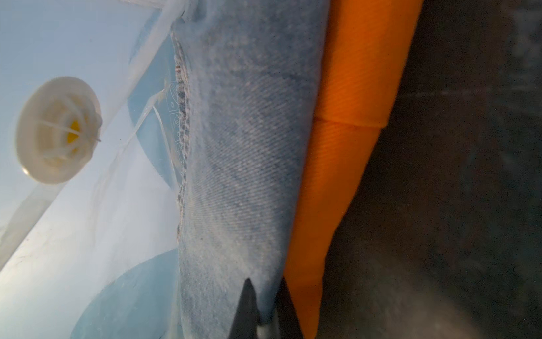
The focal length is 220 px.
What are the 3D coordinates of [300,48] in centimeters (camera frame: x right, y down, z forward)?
(0.8, -3.3, 6.5)

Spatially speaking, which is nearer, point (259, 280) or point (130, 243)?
point (259, 280)

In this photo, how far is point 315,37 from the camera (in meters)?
0.06

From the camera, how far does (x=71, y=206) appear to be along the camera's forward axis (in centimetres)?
54.4

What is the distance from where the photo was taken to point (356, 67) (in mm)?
64

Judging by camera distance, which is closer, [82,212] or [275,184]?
[275,184]

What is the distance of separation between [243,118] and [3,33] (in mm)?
716

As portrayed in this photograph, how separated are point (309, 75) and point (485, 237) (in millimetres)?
66

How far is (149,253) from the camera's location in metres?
0.66

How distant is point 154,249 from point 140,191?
181mm

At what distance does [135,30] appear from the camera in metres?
0.55

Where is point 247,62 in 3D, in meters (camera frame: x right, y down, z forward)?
(-0.008, -0.031, 0.070)

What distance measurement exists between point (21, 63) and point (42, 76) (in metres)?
0.04

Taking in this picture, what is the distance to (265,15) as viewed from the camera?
6.4 centimetres

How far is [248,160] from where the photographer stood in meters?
0.08

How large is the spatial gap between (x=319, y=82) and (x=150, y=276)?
31.60 inches

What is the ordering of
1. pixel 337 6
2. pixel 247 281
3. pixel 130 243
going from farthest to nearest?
pixel 130 243 → pixel 247 281 → pixel 337 6

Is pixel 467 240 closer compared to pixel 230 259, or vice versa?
pixel 467 240

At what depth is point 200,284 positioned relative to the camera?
14.5 cm

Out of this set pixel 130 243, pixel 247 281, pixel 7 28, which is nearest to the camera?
pixel 247 281

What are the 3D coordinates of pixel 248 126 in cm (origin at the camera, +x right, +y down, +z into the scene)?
(-0.8, -1.4, 7.6)

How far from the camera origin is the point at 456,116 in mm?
72

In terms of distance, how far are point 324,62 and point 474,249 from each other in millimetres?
68
